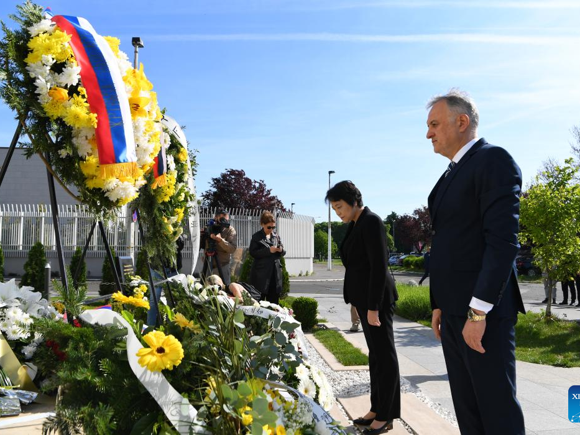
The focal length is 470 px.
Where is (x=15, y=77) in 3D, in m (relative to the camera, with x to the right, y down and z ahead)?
(-1.45, -0.74, 2.53)

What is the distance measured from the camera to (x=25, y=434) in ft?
6.33

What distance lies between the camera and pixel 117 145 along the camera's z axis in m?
2.59

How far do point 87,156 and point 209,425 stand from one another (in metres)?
1.76

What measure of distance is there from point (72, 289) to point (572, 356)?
6515 millimetres

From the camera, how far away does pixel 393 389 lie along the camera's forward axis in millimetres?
3378

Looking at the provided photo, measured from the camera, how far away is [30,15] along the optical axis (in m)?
2.61

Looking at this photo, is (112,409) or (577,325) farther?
(577,325)

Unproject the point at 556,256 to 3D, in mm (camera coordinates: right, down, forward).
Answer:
(4807, 712, 8447)

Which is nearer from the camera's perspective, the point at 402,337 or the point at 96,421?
the point at 96,421

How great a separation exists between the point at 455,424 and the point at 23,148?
140 inches

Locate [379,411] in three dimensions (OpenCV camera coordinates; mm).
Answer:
(641, 1386, 3380)

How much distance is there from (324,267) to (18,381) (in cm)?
4114

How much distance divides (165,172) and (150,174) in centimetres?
17

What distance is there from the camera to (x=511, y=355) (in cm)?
209

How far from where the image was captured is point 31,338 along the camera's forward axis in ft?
7.84

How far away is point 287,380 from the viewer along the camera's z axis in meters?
2.07

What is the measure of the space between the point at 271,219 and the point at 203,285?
4.07 m

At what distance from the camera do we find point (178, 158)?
13.3 feet

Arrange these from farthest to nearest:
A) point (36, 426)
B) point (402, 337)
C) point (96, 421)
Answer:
point (402, 337), point (36, 426), point (96, 421)

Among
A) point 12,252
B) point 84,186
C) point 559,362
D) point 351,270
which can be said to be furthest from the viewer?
point 12,252

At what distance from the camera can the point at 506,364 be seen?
2072mm

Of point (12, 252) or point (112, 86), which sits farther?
point (12, 252)
